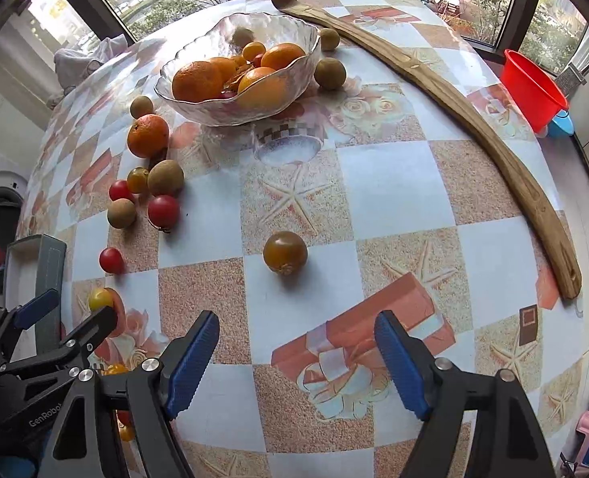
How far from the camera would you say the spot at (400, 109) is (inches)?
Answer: 6.1 in from the camera.
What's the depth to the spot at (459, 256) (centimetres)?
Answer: 12.3 cm.
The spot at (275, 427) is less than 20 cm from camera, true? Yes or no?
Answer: yes
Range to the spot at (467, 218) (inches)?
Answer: It's about 5.0 in away.
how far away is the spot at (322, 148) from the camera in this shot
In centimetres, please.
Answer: I'd estimate 15.6 cm.
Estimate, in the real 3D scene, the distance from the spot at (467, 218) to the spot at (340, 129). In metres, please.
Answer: 0.104 m
